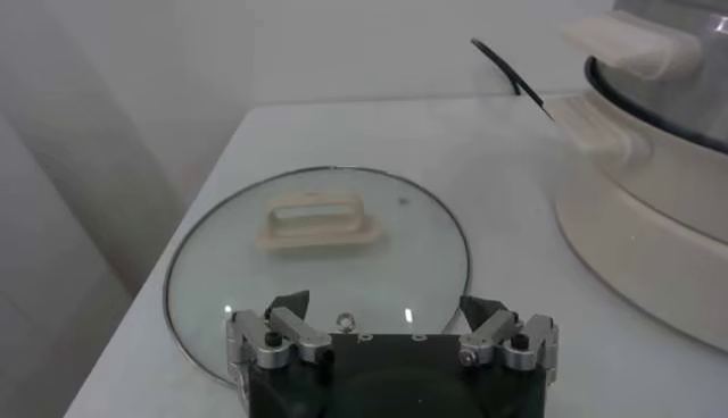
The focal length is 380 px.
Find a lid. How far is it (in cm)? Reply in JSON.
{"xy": [342, 233], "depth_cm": 32.8}
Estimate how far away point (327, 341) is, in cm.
14.8
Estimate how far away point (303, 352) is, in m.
0.15
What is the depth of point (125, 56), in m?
0.57
